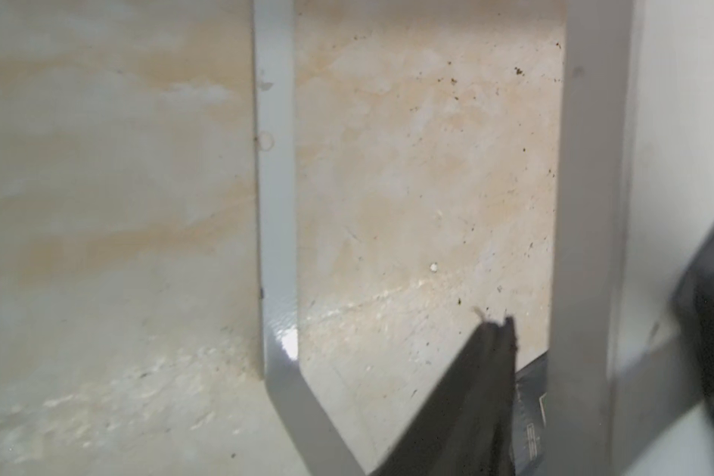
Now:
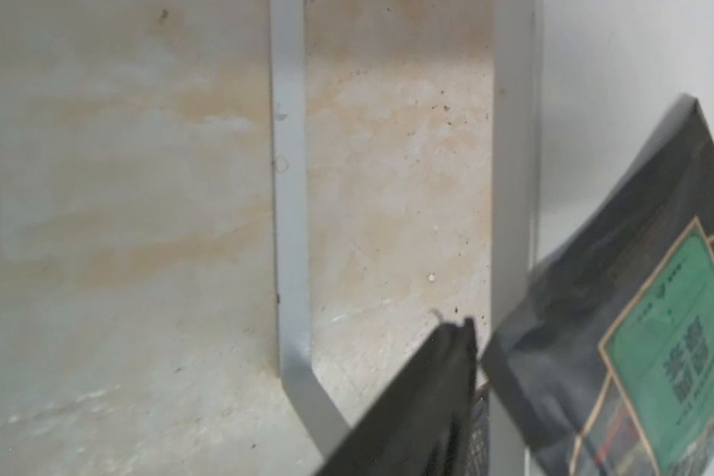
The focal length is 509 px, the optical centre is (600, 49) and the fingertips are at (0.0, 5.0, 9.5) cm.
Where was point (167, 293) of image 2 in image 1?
[130, 288]
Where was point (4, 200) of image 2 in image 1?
out of view
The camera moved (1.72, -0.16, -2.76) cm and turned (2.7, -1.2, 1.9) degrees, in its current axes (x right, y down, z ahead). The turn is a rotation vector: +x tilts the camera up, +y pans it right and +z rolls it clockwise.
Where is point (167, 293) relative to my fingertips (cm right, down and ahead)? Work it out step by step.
Match in image 1: (130, 288)
Lens distortion: small
Corrected for the turn = (130, 288) rotated by (-2.7, 1.2, -1.9) degrees = (147, 329)
Parallax in y = 329 - 293 = 36 px
Pixels from centre = 329 - 49 = 280 px
Depth = (focal length * move down - pixels from centre * move ahead) / parallax = (509 * (-0.16) - 280 * (-2.76)) / 36 = (-81.44 - (-772.8)) / 36 = 691.36 / 36 = 19.2 cm
Right of the camera: about -16.5 cm
Down from the camera: about 8.6 cm
Offset = (right, down, depth) - fingertips = (-16.5, 8.6, 19.2) - (0.0, 5.0, 9.5) = (-16.5, 3.6, 9.7) cm
Between the fingers? no
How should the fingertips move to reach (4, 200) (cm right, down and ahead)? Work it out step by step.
Match in image 1: out of view, so can't triangulate
Estimated depth: about 15.3 cm
Right of the camera: about -18.0 cm
Down from the camera: about 4.2 cm
Offset = (right, down, depth) - fingertips = (-18.0, 4.2, 15.3) - (0.0, 5.0, 9.5) = (-18.0, -0.8, 5.8) cm
Between the fingers? no
